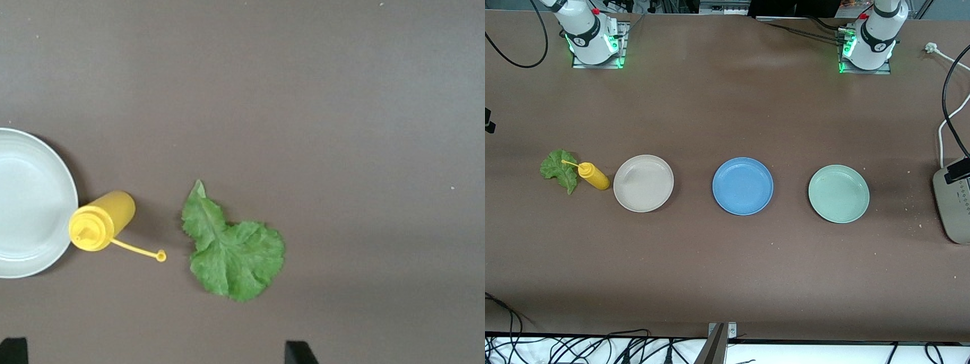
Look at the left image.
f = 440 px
**left or right of the gripper, the lettuce leaf at pixel (231,252)?**
Confirmed: right.

**Estimate the distance between the camera and the lettuce leaf at pixel (231,252).**
Close to 0.571 m.

